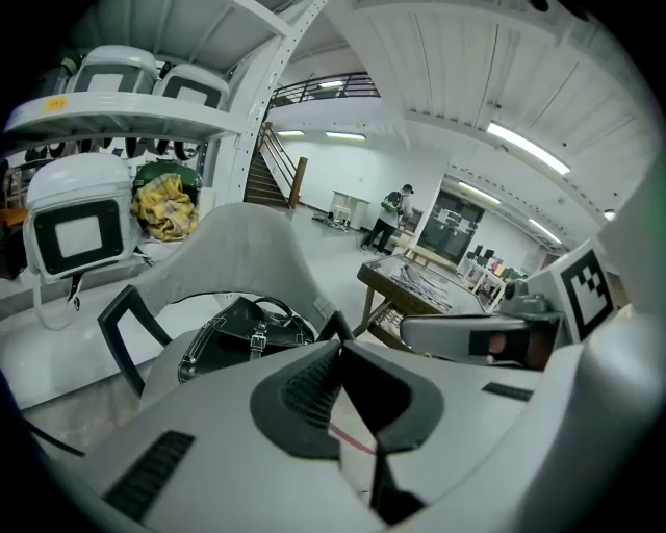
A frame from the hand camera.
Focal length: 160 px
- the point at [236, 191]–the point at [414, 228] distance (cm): 438
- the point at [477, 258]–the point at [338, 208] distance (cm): 484
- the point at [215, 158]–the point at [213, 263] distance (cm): 72
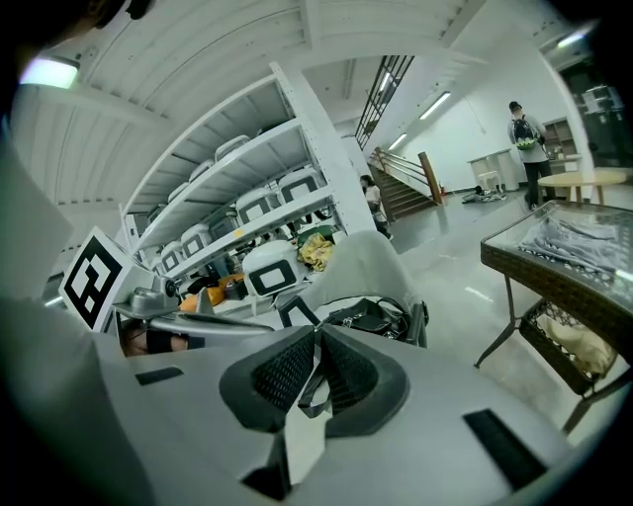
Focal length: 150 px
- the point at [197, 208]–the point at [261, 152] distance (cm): 78
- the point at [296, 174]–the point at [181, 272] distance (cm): 113
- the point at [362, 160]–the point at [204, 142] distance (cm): 328
